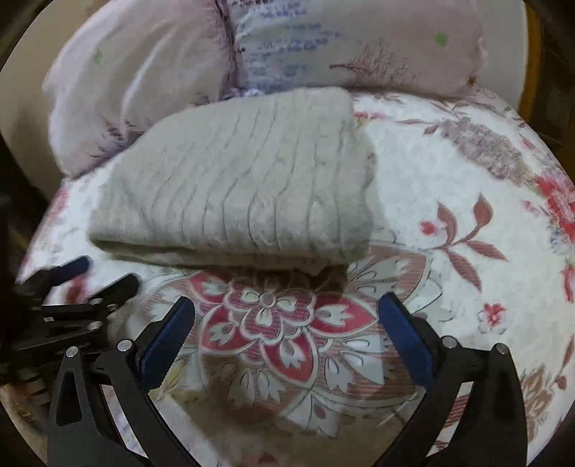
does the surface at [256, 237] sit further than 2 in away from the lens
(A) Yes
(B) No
(A) Yes
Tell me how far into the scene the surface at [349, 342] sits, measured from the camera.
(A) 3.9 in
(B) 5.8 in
(A) 3.9 in
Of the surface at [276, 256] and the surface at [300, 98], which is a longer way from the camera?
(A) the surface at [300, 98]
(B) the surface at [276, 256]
(A) the surface at [300, 98]
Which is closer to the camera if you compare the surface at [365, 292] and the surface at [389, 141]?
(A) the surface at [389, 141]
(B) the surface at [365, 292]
(B) the surface at [365, 292]
